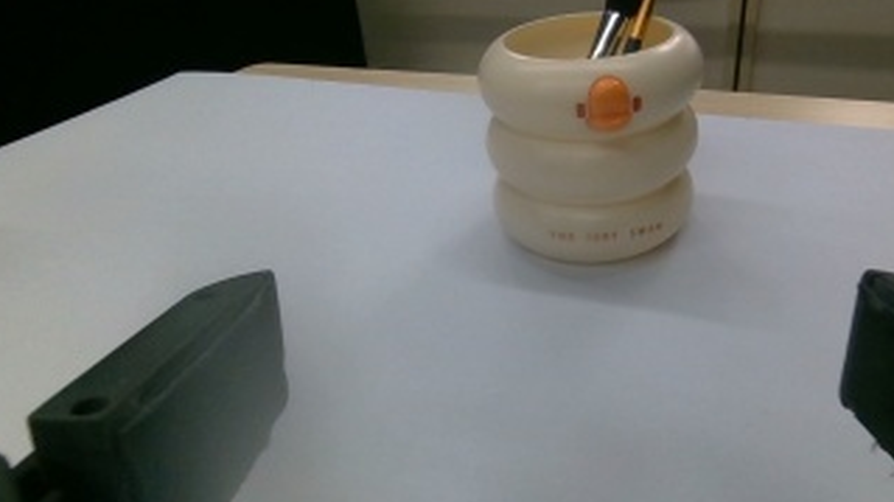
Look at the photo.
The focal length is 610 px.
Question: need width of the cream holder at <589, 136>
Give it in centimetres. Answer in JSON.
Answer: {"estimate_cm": 9.5}

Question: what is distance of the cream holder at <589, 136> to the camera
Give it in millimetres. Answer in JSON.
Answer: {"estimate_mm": 254}

